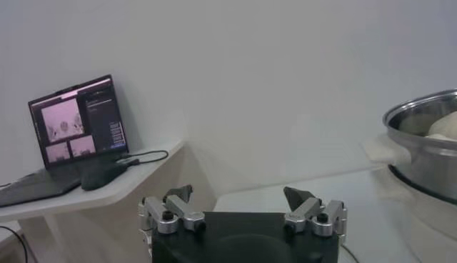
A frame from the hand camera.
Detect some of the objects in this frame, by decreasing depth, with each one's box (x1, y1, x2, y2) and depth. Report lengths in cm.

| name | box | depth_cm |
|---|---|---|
| black laptop | [0, 75, 128, 207] | 77.5 |
| black computer mouse | [81, 163, 130, 191] | 49.3 |
| silver metal pot | [383, 89, 457, 204] | 27.2 |

